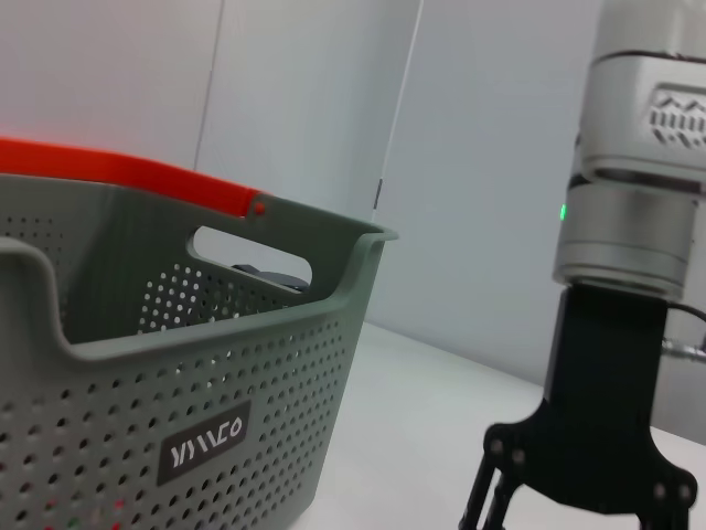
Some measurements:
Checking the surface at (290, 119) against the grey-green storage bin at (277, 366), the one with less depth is the grey-green storage bin at (277, 366).
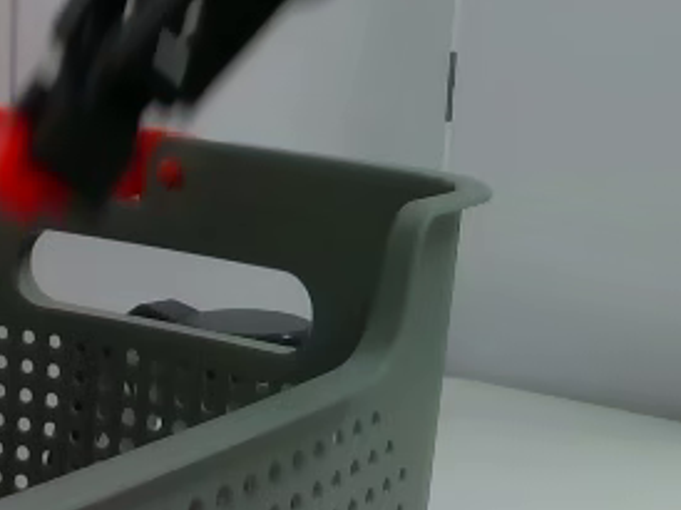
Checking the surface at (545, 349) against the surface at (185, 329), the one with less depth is the surface at (185, 329).
